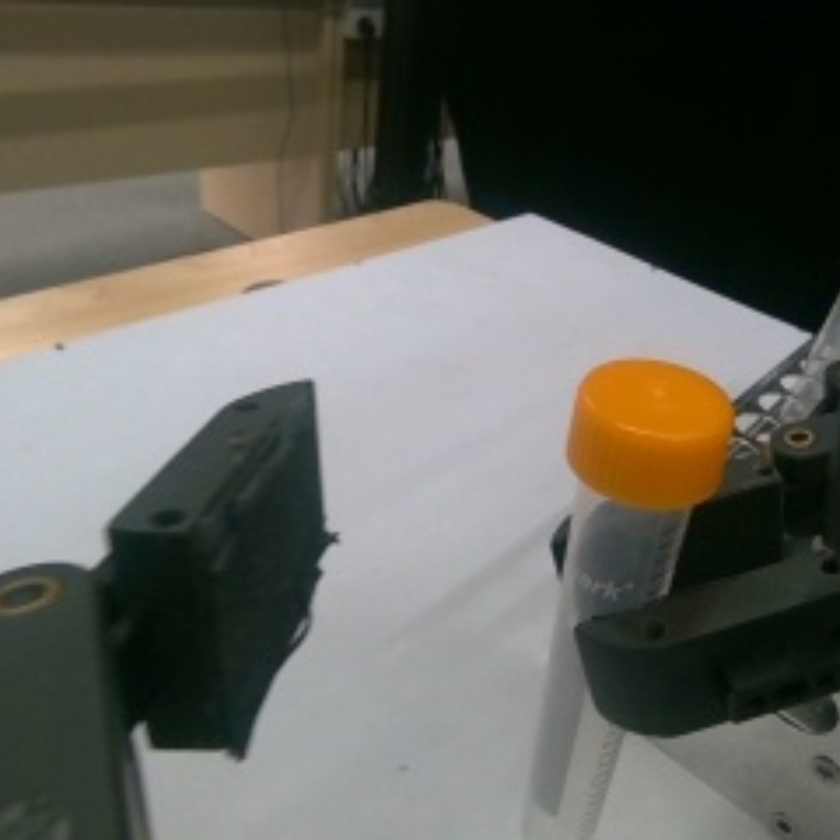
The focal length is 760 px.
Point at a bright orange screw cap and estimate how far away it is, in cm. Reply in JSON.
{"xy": [652, 411], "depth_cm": 9.4}
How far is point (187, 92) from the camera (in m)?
1.504
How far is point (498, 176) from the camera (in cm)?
148.0
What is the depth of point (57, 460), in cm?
31.3
